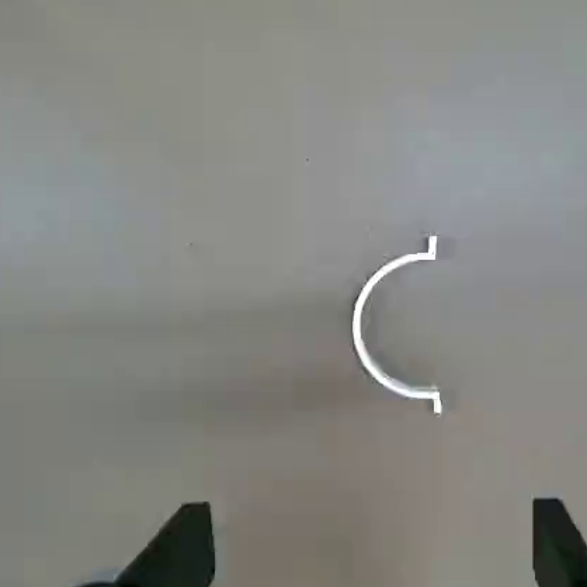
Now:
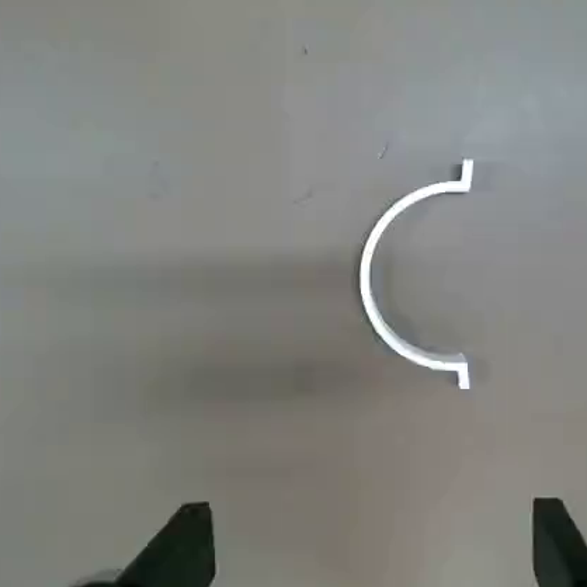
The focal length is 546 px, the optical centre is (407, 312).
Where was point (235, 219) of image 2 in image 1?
[256, 284]
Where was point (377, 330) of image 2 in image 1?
[365, 366]
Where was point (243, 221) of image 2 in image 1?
[262, 285]
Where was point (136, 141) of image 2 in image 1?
[181, 226]
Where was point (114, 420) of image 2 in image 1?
[158, 444]
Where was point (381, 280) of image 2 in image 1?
[369, 327]
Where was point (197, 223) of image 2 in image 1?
[226, 287]
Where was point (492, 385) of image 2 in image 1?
[461, 410]
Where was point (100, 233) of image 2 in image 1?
[151, 296]
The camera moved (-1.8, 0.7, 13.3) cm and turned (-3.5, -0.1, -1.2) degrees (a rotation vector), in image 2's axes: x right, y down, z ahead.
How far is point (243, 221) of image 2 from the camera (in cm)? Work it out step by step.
Same point in image 1: (262, 285)
Lens distortion: small
Without the rotation = (262, 285) rotated by (3.5, 0.1, 1.2) degrees = (263, 248)
Parallax in y = 248 - 221 = 27 px
Pixels from centre = 248 - 312 = -64 px
Depth = (focal length × move down - pixels from centre × move ahead) / parallax = (546 × 0.7 - (-64) × 13.3) / 27 = (382.2 - (-851.2)) / 27 = 1233.4 / 27 = 45.7 cm
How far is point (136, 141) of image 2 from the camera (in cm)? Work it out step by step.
Same point in image 1: (181, 226)
Lens distortion: small
Without the rotation = (181, 226) rotated by (3.5, 0.1, 1.2) degrees = (182, 187)
Parallax in x = 182 - 136 = 46 px
Pixels from centre = 182 - 407 = -225 px
Depth = (focal length × move right - pixels from centre × move ahead) / parallax = (546 × (-1.8) - (-225) × 13.3) / 46 = (-982.8 - (-2992.5)) / 46 = 2009.7 / 46 = 43.7 cm
